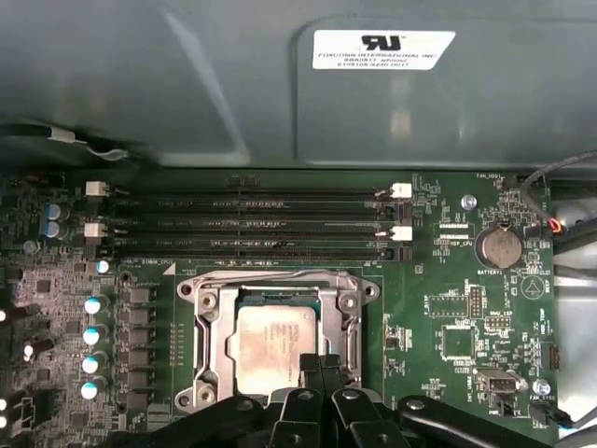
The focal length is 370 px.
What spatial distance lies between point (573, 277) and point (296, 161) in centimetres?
16.8

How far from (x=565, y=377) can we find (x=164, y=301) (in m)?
0.219

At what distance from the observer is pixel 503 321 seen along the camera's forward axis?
0.620ft

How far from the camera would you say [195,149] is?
0.177m

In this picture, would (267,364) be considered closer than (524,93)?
No

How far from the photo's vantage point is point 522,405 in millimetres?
187

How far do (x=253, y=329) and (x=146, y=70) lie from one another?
12.4 centimetres

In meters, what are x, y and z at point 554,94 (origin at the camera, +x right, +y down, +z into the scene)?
(0.076, -0.039, 0.108)

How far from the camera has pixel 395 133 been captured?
0.145 metres

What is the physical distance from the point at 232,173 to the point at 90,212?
0.071 metres

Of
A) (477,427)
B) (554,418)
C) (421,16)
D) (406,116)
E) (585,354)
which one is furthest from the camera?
(585,354)

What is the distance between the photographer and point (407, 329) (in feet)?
0.619

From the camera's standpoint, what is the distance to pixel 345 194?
19.0cm

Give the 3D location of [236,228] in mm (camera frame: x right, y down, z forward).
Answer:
(-31, 0, 190)

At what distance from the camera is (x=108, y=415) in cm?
18.6

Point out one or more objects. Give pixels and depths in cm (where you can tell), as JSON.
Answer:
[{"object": "coin battery", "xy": [499, 246], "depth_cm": 18.5}, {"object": "case wall", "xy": [234, 84], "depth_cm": 10.4}, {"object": "thin wire lever", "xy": [281, 274]}, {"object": "silvery cpu cover", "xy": [213, 341], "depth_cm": 18.3}]

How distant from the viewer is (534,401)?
18.6 centimetres

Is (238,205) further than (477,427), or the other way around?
(238,205)
